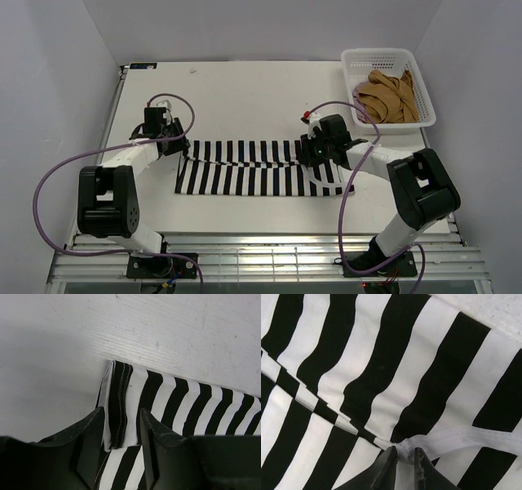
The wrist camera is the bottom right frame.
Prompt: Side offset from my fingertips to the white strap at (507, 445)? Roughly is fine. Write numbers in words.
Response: Right: two inches.

